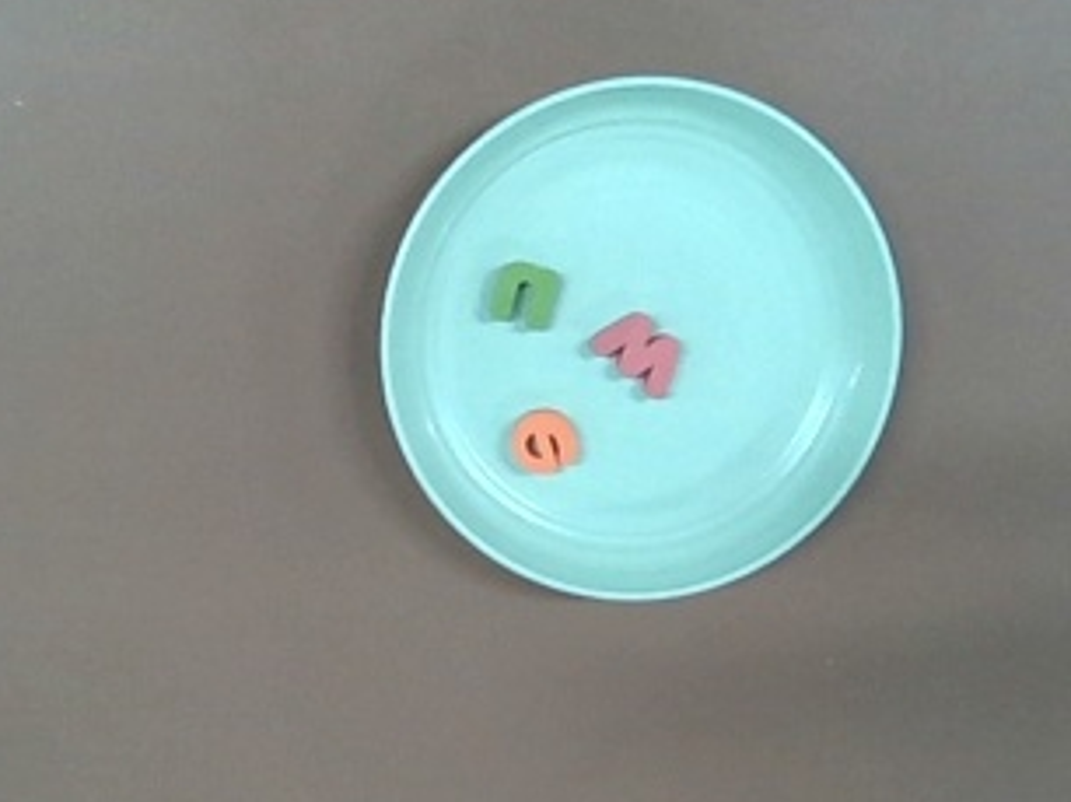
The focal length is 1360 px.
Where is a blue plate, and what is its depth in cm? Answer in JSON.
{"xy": [670, 201], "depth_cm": 51.9}
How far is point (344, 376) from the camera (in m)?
0.54
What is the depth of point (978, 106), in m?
0.52
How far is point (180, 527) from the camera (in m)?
0.55
